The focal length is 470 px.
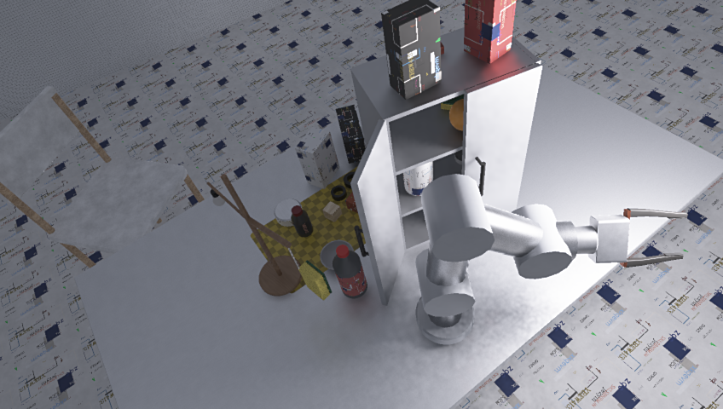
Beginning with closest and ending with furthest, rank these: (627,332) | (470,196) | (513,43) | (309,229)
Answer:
(470,196) → (513,43) → (309,229) → (627,332)

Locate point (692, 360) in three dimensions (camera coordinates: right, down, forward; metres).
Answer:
(1.153, 0.542, 1.624)

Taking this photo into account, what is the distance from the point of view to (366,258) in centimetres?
129.2

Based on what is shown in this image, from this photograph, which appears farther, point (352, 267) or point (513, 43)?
point (352, 267)

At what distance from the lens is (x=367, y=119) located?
105.9 centimetres

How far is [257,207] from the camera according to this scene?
4.813 ft

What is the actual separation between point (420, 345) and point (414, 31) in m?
0.710

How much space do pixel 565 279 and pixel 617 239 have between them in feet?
0.862

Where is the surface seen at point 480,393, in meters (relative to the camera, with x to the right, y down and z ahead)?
(0.423, 0.672, 1.661)

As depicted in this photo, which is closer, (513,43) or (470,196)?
(470,196)

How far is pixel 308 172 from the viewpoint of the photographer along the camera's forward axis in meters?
1.441

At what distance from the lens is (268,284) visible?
4.173 feet

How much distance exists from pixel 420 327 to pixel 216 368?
0.519 metres

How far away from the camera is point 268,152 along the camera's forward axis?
8.502 feet

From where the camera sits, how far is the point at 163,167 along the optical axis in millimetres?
1955

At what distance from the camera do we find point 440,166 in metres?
1.233

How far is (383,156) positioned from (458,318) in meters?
0.433

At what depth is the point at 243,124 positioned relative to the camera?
2768mm

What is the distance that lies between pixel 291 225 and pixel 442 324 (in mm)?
545

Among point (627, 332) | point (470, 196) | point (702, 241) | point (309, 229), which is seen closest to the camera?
point (470, 196)

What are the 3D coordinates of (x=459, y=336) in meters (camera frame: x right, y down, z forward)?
(0.227, 0.309, 1.087)

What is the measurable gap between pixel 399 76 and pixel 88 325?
191.3 cm

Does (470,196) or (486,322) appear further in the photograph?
(486,322)
